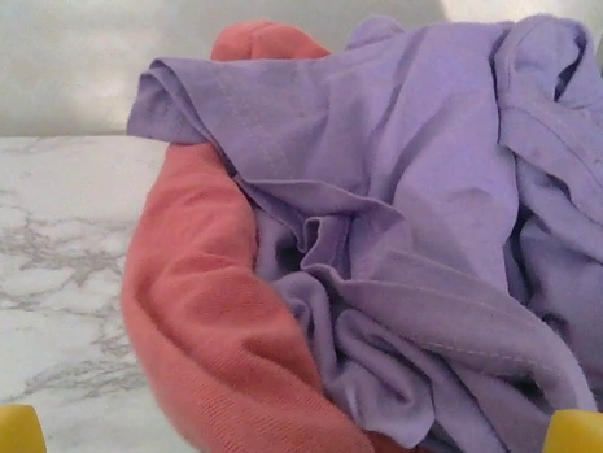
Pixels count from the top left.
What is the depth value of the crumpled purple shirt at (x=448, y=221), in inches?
7.2 in.

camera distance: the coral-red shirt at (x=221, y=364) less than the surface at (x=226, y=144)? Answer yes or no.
Yes

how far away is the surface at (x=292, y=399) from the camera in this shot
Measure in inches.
Maybe 4.4 in.

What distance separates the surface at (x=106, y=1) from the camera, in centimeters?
The camera is 39.3 cm from the surface at (x=106, y=1).

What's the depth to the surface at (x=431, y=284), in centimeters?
The camera is 14.9 cm from the surface at (x=431, y=284).

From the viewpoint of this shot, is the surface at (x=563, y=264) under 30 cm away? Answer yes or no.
Yes

